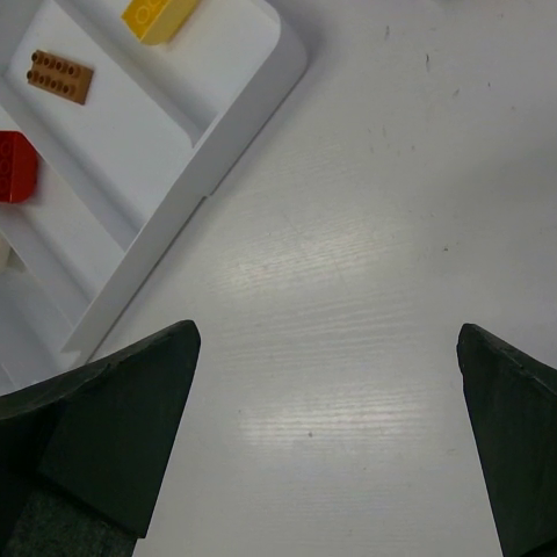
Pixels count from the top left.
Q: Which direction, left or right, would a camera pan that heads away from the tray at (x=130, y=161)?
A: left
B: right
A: B: right
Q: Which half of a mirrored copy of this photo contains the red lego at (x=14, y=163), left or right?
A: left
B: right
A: B: right
